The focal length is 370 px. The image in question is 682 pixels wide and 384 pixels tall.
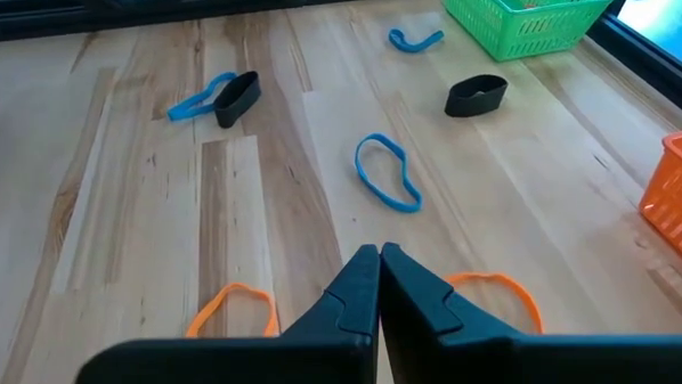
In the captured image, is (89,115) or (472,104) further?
(89,115)

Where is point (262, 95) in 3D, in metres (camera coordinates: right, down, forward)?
(-0.071, -0.089, 0.340)

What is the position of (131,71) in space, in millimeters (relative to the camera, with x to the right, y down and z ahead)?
(-208, -120, 371)

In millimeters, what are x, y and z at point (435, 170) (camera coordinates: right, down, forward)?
(70, -16, 276)

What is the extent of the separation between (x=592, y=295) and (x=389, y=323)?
7.41 inches

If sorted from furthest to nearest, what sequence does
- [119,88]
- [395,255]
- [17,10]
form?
[17,10] > [119,88] > [395,255]

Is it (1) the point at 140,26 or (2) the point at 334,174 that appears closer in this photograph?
(2) the point at 334,174

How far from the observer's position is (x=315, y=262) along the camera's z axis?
22.9 centimetres

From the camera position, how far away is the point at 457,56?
0.373 metres

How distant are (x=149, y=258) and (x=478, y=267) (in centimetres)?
20.6

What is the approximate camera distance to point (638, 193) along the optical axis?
0.845 feet

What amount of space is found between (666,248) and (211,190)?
0.305 metres

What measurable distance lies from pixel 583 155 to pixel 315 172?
0.680 ft

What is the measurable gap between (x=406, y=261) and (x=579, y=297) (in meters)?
0.178

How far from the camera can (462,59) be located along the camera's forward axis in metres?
0.370

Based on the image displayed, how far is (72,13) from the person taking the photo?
412 millimetres

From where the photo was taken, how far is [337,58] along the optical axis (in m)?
0.375

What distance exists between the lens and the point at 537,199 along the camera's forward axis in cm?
25.6

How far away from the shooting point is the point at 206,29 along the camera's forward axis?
1.385 feet

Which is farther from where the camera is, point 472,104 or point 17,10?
point 17,10

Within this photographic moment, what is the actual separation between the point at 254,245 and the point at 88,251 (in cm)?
10.8

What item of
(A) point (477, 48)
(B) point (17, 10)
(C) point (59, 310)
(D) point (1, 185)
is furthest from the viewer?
(B) point (17, 10)

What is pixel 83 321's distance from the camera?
20.9 centimetres
